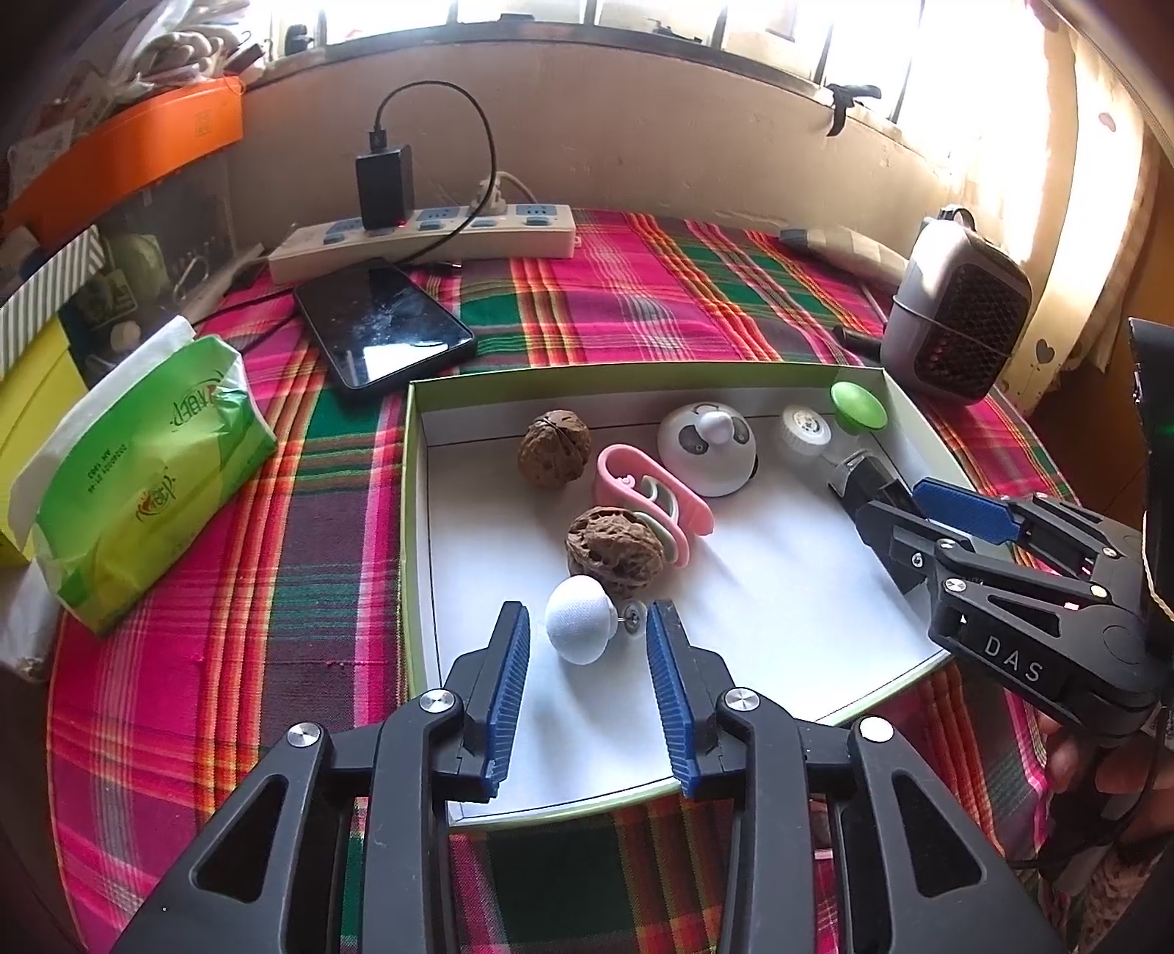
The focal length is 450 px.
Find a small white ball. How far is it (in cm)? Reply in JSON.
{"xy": [580, 618], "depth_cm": 12.0}
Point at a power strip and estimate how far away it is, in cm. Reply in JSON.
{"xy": [426, 239], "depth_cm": 28.0}
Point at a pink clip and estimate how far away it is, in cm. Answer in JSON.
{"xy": [646, 492], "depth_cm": 16.2}
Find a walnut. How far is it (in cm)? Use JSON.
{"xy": [615, 549], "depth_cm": 13.1}
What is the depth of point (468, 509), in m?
0.16
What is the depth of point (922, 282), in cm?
20.6
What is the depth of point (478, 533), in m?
0.16
